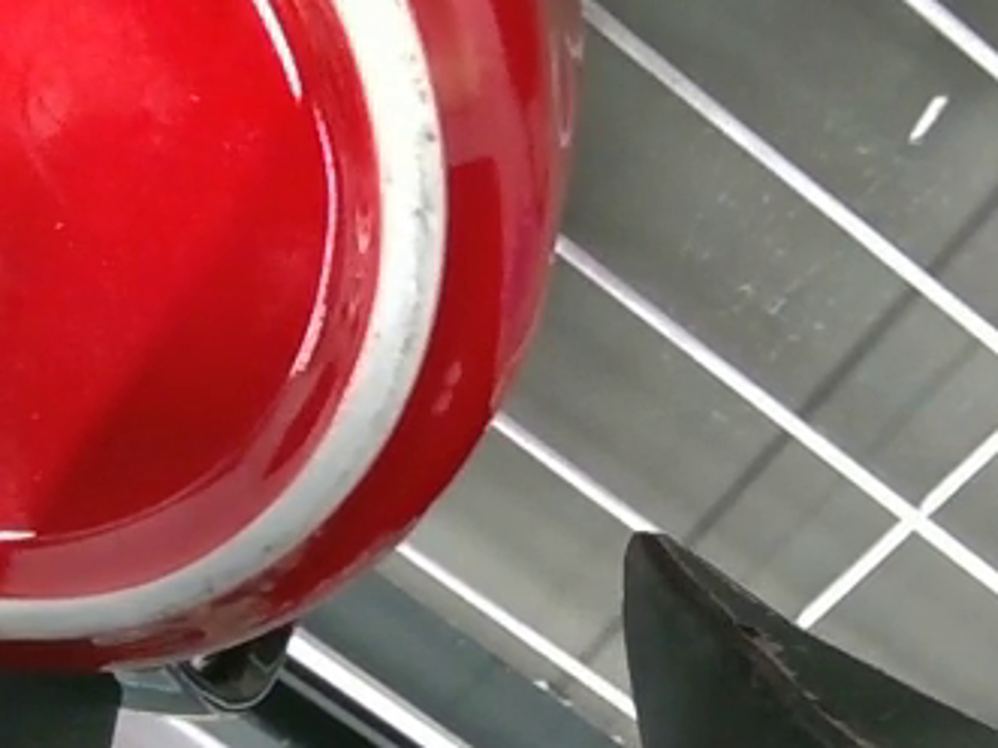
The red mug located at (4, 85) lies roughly 79 millimeters from the fingertips.
